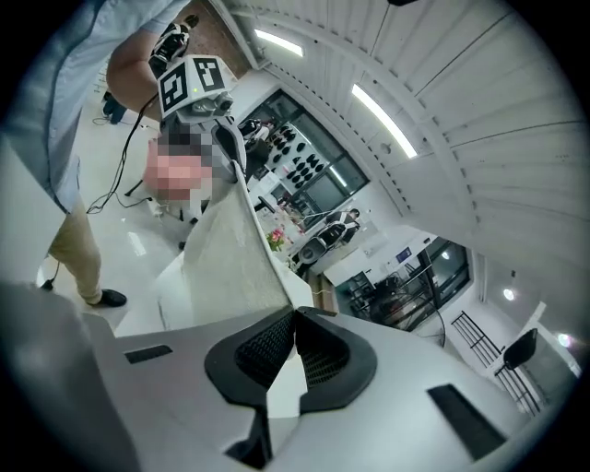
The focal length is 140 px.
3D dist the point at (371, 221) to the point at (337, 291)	5.9 ft.
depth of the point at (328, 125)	9.2 ft.
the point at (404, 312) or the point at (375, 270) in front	The point at (375, 270).
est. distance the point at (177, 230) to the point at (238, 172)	4.6 ft.
